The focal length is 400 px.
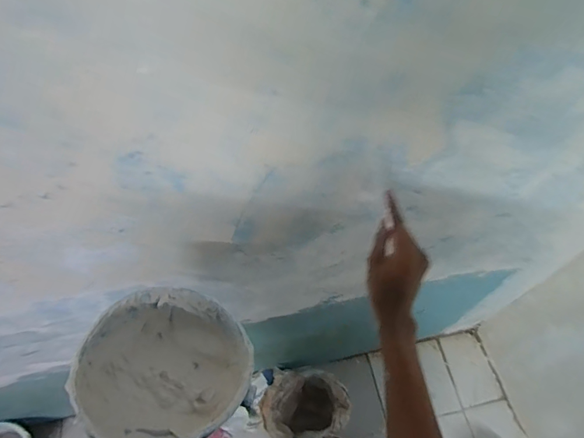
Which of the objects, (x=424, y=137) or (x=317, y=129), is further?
(x=424, y=137)

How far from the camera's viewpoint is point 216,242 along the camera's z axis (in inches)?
25.04

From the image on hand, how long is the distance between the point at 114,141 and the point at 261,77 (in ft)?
0.586

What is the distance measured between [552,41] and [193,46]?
1.214ft

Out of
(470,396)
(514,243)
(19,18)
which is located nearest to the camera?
(19,18)

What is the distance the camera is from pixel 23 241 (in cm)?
56.5

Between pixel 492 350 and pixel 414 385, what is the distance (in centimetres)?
140.1

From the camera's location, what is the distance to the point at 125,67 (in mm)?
371

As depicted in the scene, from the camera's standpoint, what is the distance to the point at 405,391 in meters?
0.474

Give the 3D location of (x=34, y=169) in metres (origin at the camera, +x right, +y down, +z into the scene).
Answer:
(-0.285, -0.055, 0.449)

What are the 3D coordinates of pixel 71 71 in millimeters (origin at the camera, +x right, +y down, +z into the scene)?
(-200, -134, 370)

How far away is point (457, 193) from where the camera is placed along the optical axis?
665 millimetres

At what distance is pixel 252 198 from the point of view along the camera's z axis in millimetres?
556

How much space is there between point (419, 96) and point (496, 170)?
0.253m

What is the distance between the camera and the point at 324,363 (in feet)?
4.979

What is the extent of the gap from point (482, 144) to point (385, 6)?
0.959ft

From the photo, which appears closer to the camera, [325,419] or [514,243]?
[514,243]

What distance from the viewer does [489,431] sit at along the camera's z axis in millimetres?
1567

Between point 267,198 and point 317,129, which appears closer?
point 317,129

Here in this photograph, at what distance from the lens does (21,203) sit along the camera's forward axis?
1.595ft

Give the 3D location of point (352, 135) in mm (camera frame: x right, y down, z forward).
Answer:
(77, -106, 501)

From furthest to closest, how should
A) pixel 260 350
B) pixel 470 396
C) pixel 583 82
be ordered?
pixel 470 396
pixel 260 350
pixel 583 82

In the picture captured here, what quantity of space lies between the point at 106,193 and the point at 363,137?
333mm
